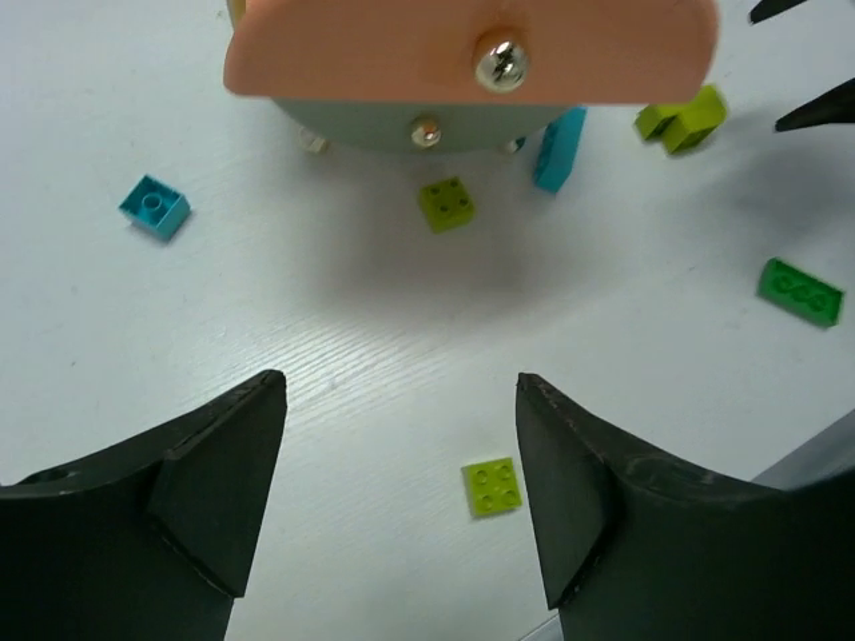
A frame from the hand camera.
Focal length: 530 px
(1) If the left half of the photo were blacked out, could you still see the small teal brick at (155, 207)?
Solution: No
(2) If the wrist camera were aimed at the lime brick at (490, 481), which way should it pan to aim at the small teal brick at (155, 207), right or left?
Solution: Left
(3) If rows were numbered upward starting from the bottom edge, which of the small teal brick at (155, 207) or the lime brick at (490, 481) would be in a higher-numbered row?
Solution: The small teal brick
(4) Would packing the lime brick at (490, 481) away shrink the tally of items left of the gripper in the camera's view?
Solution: No
